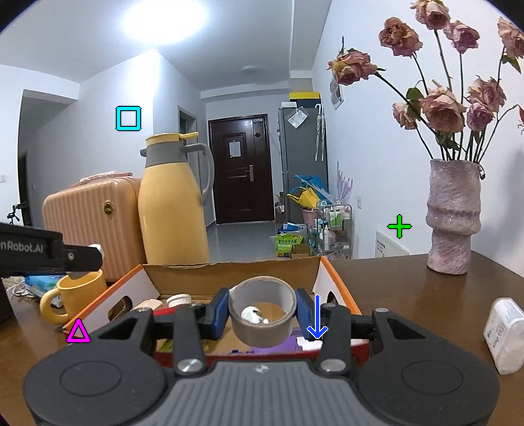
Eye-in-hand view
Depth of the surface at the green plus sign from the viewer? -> around 1.119 m
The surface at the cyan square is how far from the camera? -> around 2.378 m
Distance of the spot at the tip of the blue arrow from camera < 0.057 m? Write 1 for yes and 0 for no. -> 0
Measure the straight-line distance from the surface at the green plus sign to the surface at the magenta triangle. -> around 1.305 m
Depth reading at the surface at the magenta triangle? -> around 0.216 m
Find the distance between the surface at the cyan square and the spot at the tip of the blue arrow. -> around 3.179 m
